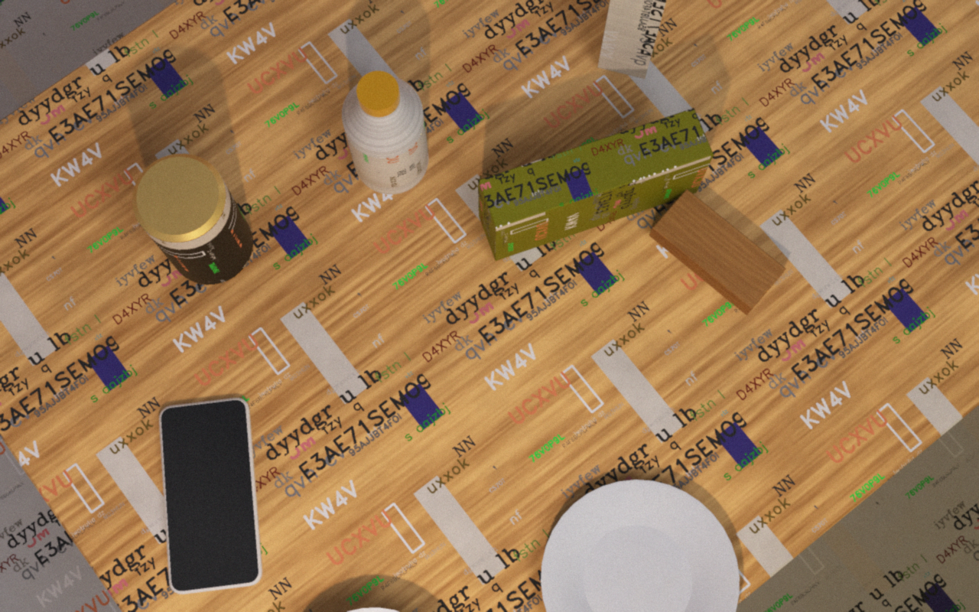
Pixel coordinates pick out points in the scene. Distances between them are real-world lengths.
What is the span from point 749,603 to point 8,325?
1.133 metres

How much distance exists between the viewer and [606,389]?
1029mm

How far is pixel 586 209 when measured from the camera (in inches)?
39.57

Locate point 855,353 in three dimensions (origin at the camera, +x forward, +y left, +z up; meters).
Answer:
(1.037, -0.284, -0.036)

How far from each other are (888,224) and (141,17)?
134.0 cm

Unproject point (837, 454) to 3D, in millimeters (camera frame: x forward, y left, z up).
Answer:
(1017, -265, -113)

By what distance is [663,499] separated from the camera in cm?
99.3

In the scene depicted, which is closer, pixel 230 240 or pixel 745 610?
pixel 230 240

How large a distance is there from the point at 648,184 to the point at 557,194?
73mm

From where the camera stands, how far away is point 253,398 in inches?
40.45

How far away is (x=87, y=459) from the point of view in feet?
3.333

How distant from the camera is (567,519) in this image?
0.985 metres

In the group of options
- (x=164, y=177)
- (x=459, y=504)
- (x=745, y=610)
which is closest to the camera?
(x=164, y=177)

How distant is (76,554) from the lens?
1.834 meters

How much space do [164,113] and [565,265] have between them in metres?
0.348

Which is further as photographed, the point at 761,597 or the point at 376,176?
the point at 761,597

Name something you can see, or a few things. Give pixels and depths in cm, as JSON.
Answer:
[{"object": "bottle", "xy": [385, 133], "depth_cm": 96.6}, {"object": "box", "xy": [593, 183], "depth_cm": 98.0}]

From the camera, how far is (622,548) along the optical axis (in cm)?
99.6
